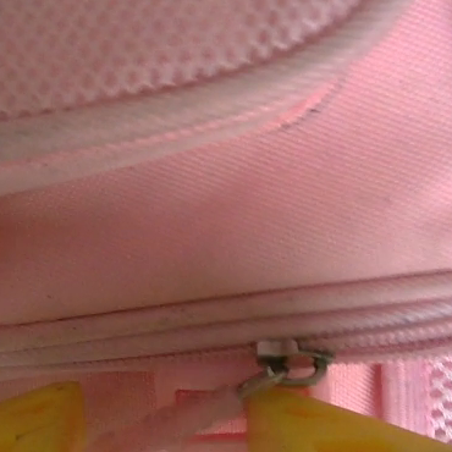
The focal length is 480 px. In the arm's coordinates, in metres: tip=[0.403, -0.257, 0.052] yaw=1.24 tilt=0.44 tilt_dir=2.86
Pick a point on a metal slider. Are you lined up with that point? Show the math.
Metal slider: pixel (291, 363)
Going straight down, the gripper lands at: (164, 408)
Offset right in the picture: about 0.022 m
Offset up in the picture: about 0.012 m
Picture right, in the arm's axes = (cos(yaw), sin(yaw)) = (cos(1.24), sin(1.24)) = (0.325, 0.946)
Picture up, in the arm's axes = (-sin(yaw), cos(yaw)) = (-0.946, 0.325)
Move = offset right * picture right + offset up * picture up = 0.022 * (0.325, 0.946) + 0.012 * (-0.946, 0.325) = (-0.004, 0.025) m
Goal = tip + move = (0.403, -0.257) + (-0.004, 0.025) = (0.399, -0.232) m
Length of the move = sqrt((-0.004)^2 + 0.025^2) = 0.025 m
Lined up (within 0.02 m)? 0.025 >= 0.02, so no
